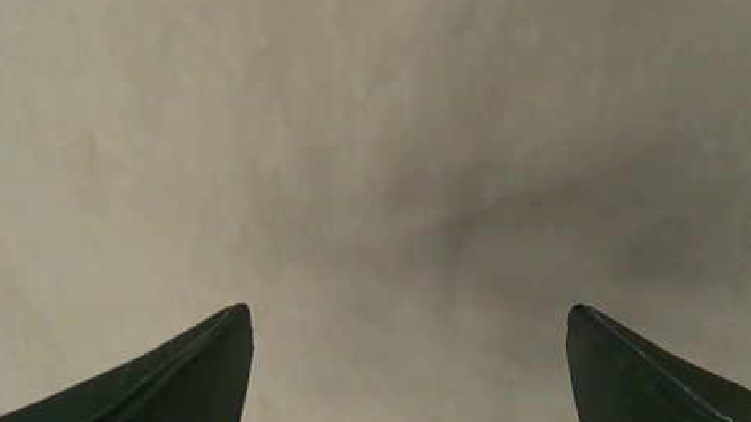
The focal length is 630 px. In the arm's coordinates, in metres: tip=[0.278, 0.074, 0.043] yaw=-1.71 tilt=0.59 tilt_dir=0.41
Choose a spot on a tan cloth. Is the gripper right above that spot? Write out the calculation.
Tan cloth: at (413, 103)
Going straight down, the gripper lands at: (449, 264)
Error right in the image ≈ -0.010 m
Error up in the image ≈ 0.045 m
Image right, in the arm's axes = (cos(yaw), sin(yaw)) = (cos(-1.71), sin(-1.71)) = (-0.139, -0.990)
Image up, in the arm's axes = (-sin(yaw), cos(yaw)) = (0.990, -0.139)
Move = error right × image right + error up × image up = -0.010 × (-0.139, -0.990) + 0.045 × (0.990, -0.139) = (0.046, 0.004) m
Target = tip + move = (0.278, 0.074) + (0.046, 0.004) = (0.324, 0.078) m
Length of the move = √(0.046² + 0.004²) = 0.046 m
Lined up (within 0.02 m)? 0.046 ≥ 0.02, so no
